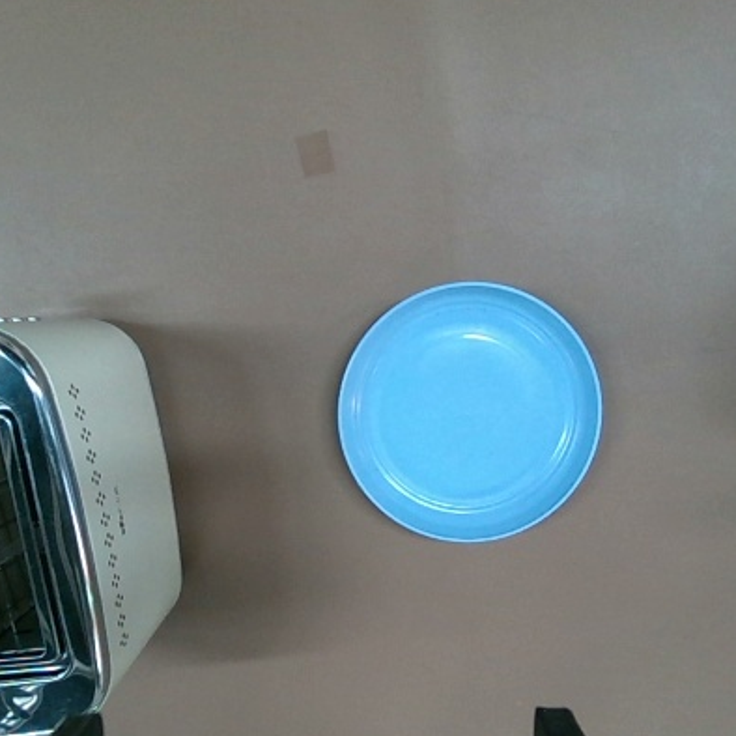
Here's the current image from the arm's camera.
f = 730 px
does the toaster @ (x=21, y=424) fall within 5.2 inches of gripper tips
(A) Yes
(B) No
B
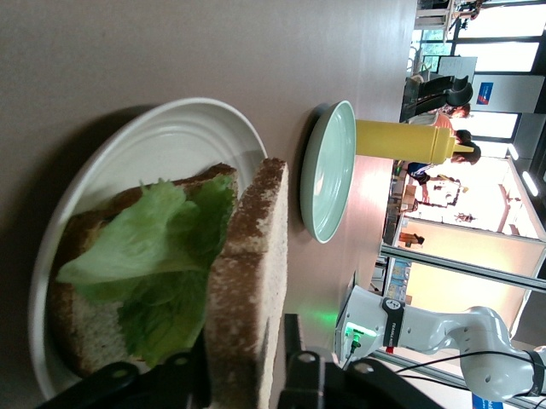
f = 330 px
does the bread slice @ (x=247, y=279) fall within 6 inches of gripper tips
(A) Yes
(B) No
A
